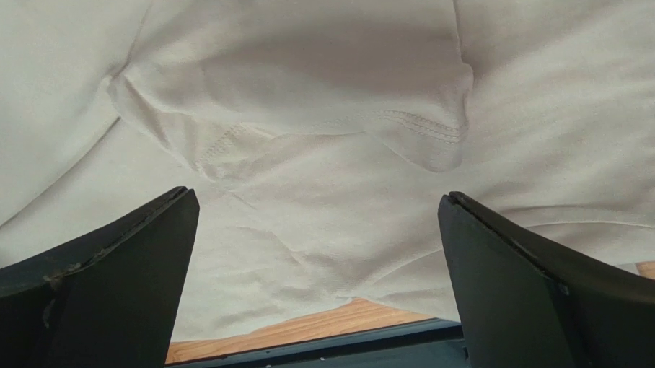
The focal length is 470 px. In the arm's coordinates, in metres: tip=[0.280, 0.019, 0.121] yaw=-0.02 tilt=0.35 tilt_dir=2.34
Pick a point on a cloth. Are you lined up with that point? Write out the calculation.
Cloth: pixel (318, 58)
Spot straight below the gripper: (368, 61)
Offset right in the picture: about -0.025 m
Offset up in the picture: about 0.000 m
Picture right, in the arm's axes = (cos(yaw), sin(yaw)) = (cos(-0.02), sin(-0.02)) = (1.000, -0.020)
Picture up, in the arm's axes = (-sin(yaw), cos(yaw)) = (0.020, 1.000)
Move = offset right * picture right + offset up * picture up = -0.025 * (1.000, -0.020) + 0.000 * (0.020, 1.000) = (-0.025, 0.001) m
New position = tip + move = (0.280, 0.019) + (-0.025, 0.001) = (0.255, 0.020) m
Distance to move = sqrt((-0.025)^2 + 0.001^2) = 0.025 m
Lined up (within 0.02 m)? 0.025 >= 0.02, so no
